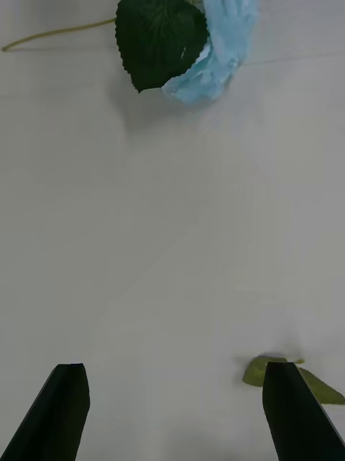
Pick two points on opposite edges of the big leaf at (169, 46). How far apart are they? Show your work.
Actual size ≈ 7.8 cm
Endpoints: (118, 46), (203, 46)
Apparent size = 203 - 118 = 85 px
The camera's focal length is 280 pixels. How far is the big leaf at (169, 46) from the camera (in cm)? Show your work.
Distance from the camera = focal length * actual size / apparent size = 280 * 7.8 / 85 = 25.7 cm
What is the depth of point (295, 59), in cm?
31.9
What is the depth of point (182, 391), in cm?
32.1
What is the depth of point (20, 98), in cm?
34.6
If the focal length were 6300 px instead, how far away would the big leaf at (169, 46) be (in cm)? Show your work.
Distance from the camera = focal length * actual size / apparent size = 6300 * 7.8 / 85 = 578.1 cm
